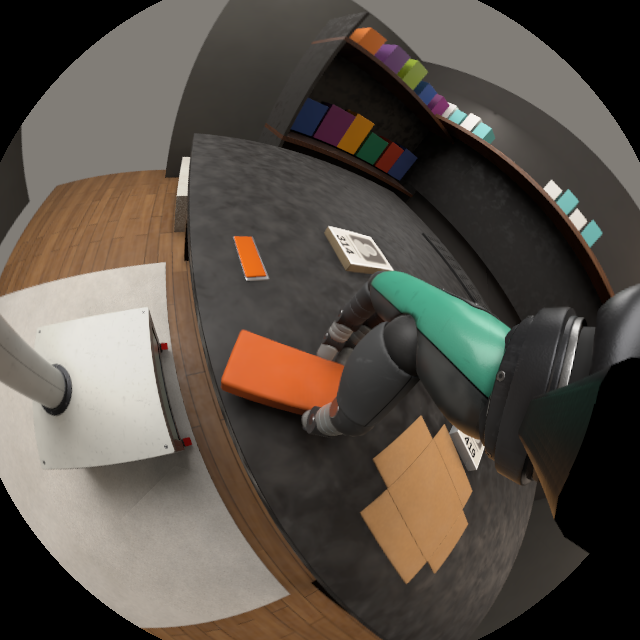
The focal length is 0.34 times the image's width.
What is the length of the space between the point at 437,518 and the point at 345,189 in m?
1.030

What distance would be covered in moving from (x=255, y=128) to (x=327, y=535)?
2456mm

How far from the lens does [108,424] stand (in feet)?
1.050

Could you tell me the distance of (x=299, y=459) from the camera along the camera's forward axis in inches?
7.50

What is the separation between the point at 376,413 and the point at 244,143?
3.364 feet

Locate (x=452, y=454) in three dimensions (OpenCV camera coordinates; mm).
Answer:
(238, 241, 281)

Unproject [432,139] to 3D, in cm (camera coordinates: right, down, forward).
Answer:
(98.0, -157.3, 121.9)

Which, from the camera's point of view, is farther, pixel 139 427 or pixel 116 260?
pixel 116 260

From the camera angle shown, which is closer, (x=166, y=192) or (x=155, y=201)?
(x=155, y=201)

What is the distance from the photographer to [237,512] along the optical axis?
55.7 cm

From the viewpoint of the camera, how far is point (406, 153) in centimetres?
125.9

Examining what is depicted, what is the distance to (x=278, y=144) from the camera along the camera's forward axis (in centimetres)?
83.9

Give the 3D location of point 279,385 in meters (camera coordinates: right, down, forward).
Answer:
(-0.036, 0.058, 0.183)

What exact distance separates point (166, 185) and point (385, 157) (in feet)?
6.177

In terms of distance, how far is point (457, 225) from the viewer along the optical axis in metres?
1.311

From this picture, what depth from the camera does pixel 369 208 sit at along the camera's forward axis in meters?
0.760

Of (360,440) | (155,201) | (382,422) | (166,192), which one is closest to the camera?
(360,440)

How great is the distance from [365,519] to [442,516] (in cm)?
16.9

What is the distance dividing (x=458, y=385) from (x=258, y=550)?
40.88 inches

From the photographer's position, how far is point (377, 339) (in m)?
0.098

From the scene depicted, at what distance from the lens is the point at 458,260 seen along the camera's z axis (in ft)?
4.759

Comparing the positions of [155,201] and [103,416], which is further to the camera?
[155,201]

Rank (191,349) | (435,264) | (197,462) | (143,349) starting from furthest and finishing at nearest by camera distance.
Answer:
(191,349) → (435,264) → (197,462) → (143,349)
